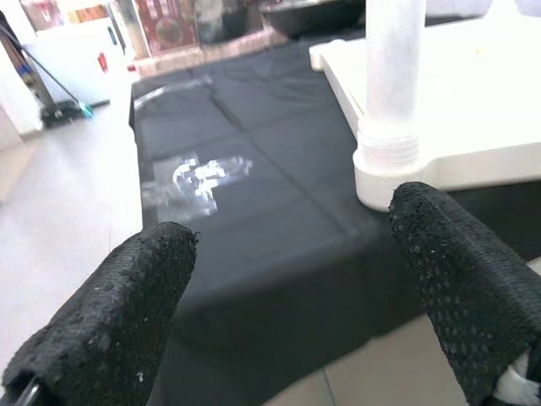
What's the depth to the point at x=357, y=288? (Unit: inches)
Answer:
10.2 inches.
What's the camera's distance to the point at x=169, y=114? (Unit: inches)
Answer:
22.3 inches.
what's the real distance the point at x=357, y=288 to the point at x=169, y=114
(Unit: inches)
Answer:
17.3 inches.
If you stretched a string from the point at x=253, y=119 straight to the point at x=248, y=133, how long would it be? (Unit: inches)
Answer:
1.8 inches.
